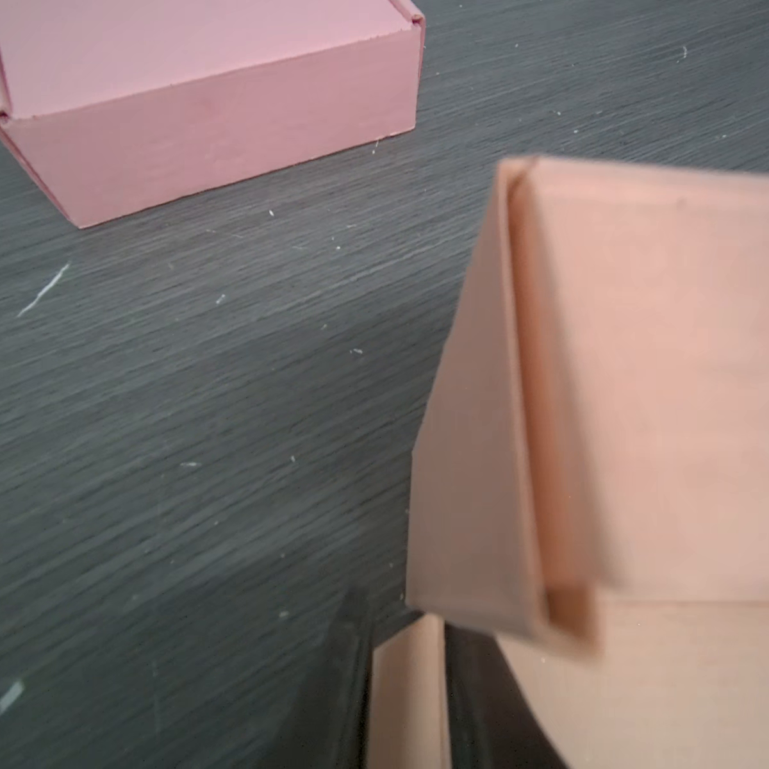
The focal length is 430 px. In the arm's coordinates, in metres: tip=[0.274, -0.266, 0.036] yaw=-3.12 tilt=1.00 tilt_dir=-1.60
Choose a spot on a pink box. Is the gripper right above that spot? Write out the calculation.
Pink box: pixel (148, 102)
Where the gripper would land: (395, 620)
Gap right in the picture ≈ -0.086 m
Gap up in the picture ≈ 0.142 m
Picture right, in the arm's axes = (cos(yaw), sin(yaw)) = (cos(-3.12), sin(-3.12)) = (-1.000, -0.022)
Picture up, in the arm's axes = (-sin(yaw), cos(yaw)) = (0.022, -1.000)
Move = gap right * picture right + gap up * picture up = -0.086 * (-1.000, -0.022) + 0.142 * (0.022, -1.000) = (0.089, -0.140) m
Target = tip + move = (0.274, -0.266) + (0.089, -0.140) = (0.363, -0.406) m
Distance to move = sqrt(0.089^2 + (-0.140)^2) = 0.166 m
Lined up (within 0.02 m)? 0.166 >= 0.02, so no
